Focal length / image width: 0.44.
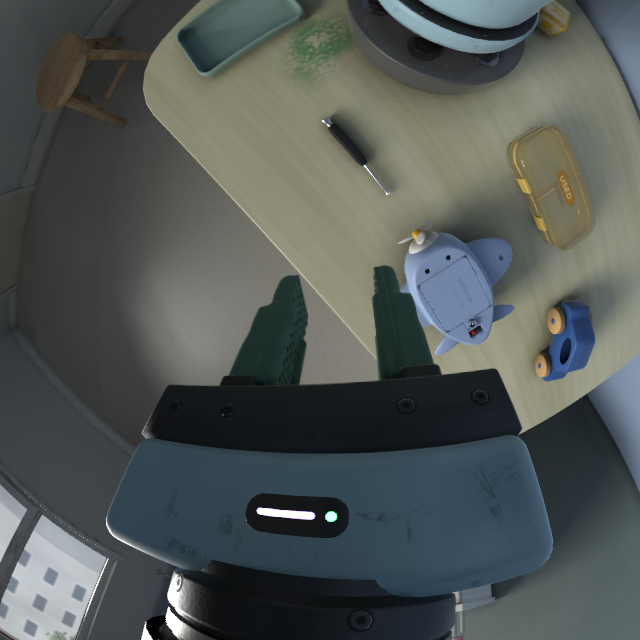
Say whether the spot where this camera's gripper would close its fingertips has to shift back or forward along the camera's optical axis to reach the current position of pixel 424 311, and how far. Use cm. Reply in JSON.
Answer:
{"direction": "forward", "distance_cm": 9.6}

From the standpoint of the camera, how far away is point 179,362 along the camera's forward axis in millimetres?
1190

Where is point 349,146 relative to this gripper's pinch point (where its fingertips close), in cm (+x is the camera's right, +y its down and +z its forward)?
(1.6, -14.2, 6.8)

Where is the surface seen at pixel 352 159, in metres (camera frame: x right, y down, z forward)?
(0.030, -0.150, 0.234)

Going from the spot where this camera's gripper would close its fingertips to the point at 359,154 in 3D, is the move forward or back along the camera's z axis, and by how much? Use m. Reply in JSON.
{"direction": "forward", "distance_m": 0.071}

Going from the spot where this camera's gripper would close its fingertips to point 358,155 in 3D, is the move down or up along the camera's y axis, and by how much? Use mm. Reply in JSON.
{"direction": "up", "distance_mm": 134}

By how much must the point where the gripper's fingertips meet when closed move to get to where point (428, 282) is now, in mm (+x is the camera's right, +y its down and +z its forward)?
(84, -18, 79)

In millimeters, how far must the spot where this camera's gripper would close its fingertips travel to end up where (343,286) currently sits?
154

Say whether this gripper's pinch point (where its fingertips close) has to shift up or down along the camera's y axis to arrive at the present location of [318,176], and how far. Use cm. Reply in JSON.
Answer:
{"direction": "up", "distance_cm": 12.3}

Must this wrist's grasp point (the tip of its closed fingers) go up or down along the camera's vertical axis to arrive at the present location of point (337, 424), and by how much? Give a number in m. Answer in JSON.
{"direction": "down", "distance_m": 0.037}

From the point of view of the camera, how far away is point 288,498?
44mm

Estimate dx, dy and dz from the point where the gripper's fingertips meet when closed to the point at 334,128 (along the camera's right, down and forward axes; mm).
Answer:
(3, -157, 61)

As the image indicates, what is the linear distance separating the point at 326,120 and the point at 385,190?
8.6cm

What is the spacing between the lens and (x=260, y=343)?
4.02 inches

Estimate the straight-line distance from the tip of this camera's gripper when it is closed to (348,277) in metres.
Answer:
0.15

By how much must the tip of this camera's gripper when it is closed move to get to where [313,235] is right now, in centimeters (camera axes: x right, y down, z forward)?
(-1.7, -7.1, 12.6)

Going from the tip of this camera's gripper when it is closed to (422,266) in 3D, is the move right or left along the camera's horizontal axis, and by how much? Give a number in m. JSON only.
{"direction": "right", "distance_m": 0.076}

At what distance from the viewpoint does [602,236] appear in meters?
0.21
